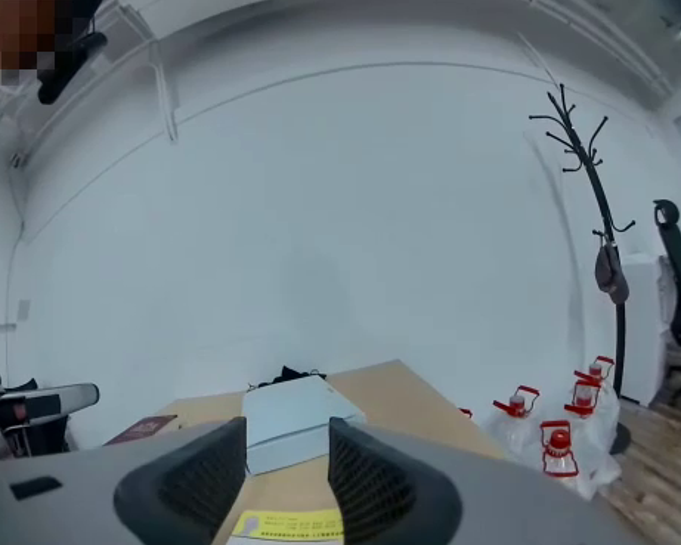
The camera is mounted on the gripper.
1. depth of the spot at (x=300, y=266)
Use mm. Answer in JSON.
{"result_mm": 832}
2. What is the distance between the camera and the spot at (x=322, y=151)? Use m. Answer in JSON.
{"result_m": 0.899}
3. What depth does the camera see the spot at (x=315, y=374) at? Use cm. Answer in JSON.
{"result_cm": 78.5}
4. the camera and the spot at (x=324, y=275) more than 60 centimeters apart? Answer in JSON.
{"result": true}
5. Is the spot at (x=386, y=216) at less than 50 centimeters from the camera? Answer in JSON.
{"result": false}
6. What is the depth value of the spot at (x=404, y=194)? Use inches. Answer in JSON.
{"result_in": 35.4}
